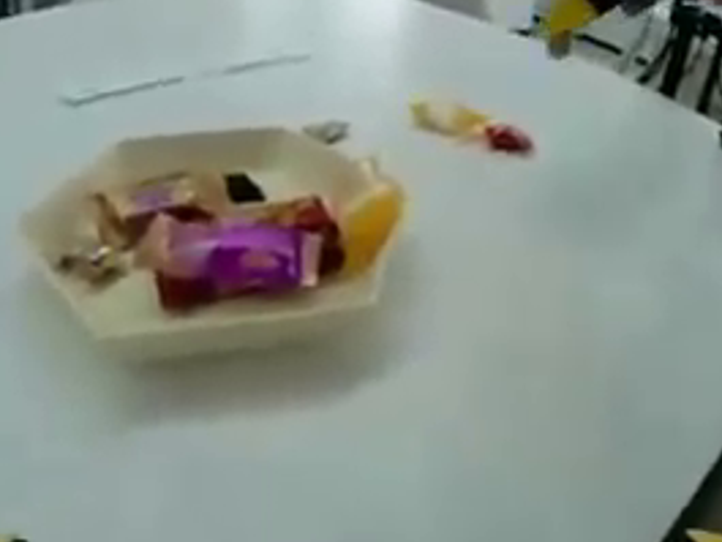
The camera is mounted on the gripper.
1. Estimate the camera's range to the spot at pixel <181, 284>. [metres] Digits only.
0.257
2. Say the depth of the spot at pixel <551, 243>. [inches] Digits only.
14.0
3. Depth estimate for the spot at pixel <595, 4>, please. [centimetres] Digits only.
34.9
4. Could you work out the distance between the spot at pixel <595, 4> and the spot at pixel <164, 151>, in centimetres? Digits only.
31.1
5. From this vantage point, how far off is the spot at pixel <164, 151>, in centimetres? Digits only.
35.6
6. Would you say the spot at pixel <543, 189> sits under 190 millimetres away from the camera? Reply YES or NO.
NO
